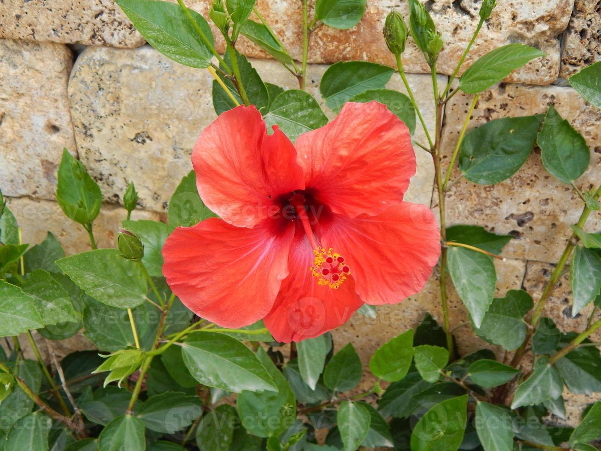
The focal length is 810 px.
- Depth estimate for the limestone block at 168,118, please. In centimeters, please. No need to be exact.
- Maybe 44 cm.
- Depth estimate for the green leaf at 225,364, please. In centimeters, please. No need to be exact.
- Maybe 39 cm.
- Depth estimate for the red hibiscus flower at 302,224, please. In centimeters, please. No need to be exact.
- Maybe 36 cm.
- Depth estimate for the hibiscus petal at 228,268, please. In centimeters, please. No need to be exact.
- Maybe 35 cm.
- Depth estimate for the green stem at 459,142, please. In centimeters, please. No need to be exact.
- Maybe 41 cm.
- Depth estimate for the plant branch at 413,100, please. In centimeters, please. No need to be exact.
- Maybe 38 cm.
